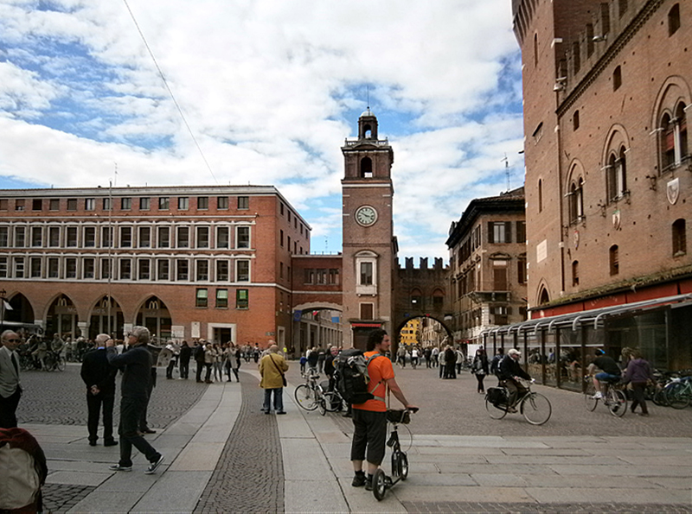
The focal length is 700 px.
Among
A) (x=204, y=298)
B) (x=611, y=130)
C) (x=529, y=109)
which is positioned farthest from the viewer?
(x=204, y=298)

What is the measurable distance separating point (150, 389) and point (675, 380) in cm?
1412

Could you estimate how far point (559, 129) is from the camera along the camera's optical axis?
3584 centimetres

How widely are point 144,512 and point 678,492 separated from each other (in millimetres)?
5871

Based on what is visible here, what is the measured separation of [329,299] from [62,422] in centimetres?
5560

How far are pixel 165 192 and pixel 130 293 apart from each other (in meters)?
9.93

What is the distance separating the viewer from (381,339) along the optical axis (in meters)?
7.98

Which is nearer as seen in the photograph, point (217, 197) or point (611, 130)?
point (611, 130)

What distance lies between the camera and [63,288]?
216ft

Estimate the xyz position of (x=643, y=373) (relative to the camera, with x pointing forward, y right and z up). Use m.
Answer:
(16.50, 6.98, -2.74)

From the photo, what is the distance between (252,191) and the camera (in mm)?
64375

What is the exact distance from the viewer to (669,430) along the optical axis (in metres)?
13.8

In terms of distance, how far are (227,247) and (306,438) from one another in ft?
175

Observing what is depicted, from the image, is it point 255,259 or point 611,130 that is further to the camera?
point 255,259

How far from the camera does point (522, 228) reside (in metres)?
54.4

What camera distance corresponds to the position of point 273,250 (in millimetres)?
63844

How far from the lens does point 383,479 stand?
291 inches

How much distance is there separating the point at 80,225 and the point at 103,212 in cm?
245

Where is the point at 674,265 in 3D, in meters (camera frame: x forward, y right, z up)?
(23.02, 10.75, -0.28)

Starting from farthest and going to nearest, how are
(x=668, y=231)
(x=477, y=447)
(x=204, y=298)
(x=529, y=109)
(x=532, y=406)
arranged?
1. (x=204, y=298)
2. (x=529, y=109)
3. (x=668, y=231)
4. (x=532, y=406)
5. (x=477, y=447)

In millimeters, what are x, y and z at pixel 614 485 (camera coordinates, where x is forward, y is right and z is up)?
(8375, 3201, -2732)

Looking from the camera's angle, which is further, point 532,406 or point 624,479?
point 532,406

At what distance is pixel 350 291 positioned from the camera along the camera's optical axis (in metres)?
64.0
